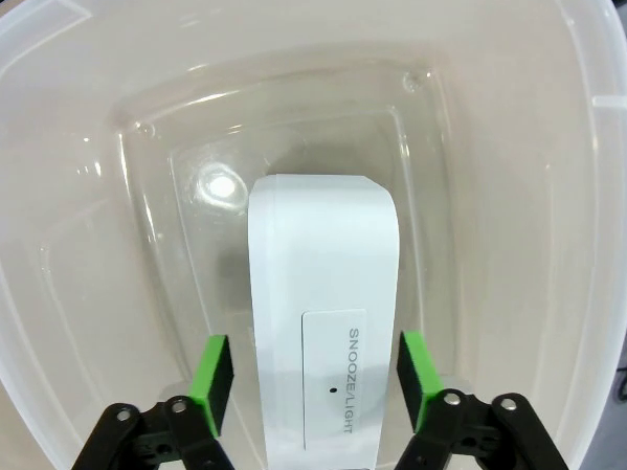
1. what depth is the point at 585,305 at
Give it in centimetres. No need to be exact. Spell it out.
eleven centimetres
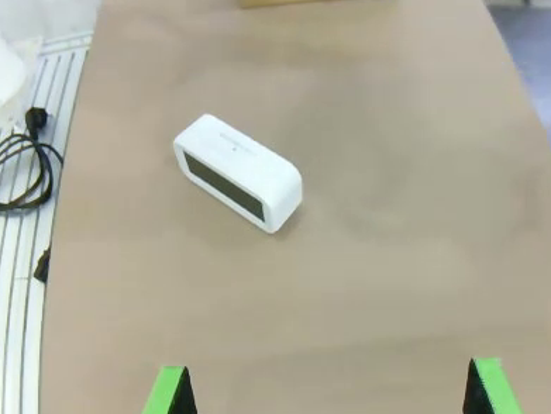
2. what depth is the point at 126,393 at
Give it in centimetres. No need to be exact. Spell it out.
forty-six centimetres
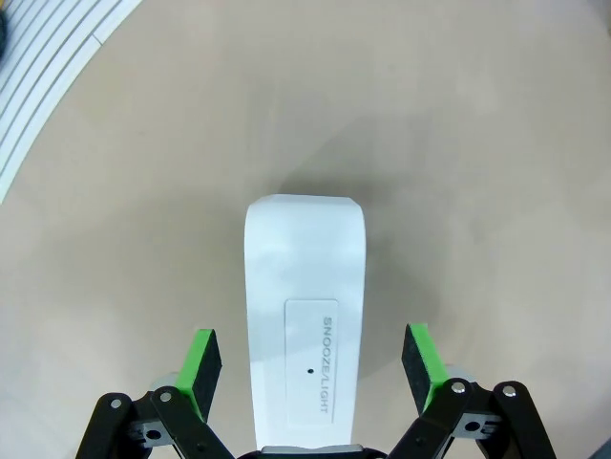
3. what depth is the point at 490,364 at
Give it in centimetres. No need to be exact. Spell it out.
twenty-two centimetres
